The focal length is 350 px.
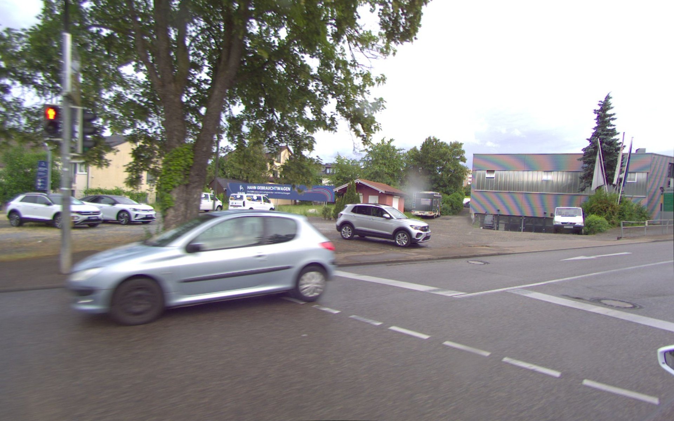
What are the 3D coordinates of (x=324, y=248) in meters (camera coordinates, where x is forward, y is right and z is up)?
(5.72, -0.24, -0.56)

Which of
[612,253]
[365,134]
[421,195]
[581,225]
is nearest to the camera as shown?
[365,134]

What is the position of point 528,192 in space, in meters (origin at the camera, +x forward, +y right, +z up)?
(40.21, 21.93, 2.30)

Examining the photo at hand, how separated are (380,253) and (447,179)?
5606 centimetres

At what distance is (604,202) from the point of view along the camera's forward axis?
99.4ft

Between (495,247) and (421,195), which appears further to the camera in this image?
(421,195)

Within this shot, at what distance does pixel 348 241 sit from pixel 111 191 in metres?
37.2

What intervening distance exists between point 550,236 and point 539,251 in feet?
25.4

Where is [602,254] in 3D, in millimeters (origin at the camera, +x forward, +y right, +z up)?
(11679, 8902, -1345)

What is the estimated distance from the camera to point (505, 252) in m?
12.3

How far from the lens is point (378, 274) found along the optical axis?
777cm

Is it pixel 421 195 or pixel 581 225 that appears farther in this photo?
pixel 421 195

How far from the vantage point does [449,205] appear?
177ft

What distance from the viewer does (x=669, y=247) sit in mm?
14275

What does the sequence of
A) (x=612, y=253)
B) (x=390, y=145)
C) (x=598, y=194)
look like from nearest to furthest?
(x=612, y=253)
(x=598, y=194)
(x=390, y=145)

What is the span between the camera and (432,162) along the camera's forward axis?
62.5 meters

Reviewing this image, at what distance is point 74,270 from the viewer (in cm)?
681

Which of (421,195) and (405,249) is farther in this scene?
(421,195)

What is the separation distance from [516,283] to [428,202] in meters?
31.3

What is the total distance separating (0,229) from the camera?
13.8 metres

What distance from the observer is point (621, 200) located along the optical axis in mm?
31252

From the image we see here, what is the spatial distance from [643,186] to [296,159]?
1575 inches

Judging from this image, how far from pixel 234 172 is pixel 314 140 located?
153 ft
